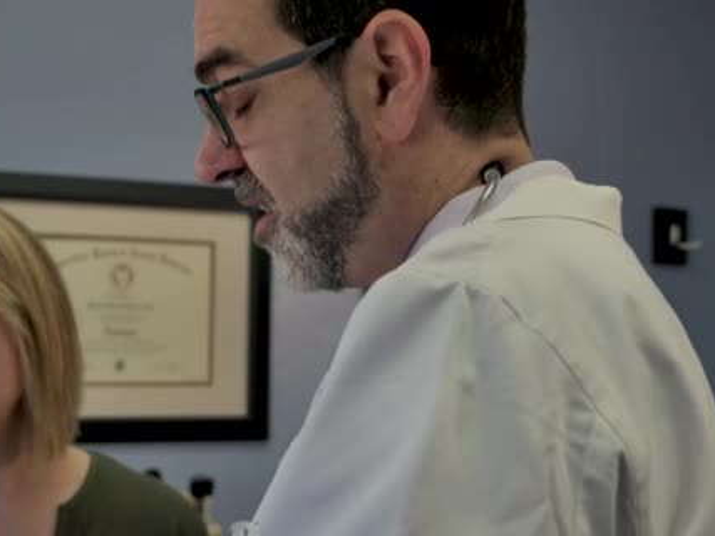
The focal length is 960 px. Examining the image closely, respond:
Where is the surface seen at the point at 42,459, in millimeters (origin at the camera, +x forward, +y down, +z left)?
(1212, 245, 402)

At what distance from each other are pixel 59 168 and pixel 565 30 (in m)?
1.21

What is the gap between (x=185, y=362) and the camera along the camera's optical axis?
1927mm

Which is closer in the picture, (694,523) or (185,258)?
(694,523)

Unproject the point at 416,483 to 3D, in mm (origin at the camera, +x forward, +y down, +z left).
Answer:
(519, 116, -32)

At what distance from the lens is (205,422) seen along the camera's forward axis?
1.93m

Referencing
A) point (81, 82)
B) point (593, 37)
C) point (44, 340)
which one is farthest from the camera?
point (593, 37)

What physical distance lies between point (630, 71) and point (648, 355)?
189 cm

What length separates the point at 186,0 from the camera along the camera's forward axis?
2.00 m

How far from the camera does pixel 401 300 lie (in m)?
0.56

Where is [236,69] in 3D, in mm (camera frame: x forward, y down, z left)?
(775, -161, 98)

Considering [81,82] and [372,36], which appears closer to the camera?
[372,36]

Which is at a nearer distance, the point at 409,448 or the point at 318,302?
the point at 409,448

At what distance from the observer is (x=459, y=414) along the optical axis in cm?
54

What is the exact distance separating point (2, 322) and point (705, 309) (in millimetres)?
1737

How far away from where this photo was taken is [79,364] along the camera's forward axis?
4.20 ft

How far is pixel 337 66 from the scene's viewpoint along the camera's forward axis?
739 mm

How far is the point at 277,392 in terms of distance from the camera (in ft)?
6.55

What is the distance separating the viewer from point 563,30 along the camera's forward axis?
2284 millimetres

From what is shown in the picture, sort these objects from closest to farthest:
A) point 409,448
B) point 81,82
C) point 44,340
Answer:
1. point 409,448
2. point 44,340
3. point 81,82

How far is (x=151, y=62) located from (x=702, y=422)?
1.59 metres

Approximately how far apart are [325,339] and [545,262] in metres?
1.48

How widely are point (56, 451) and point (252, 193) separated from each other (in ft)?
1.82
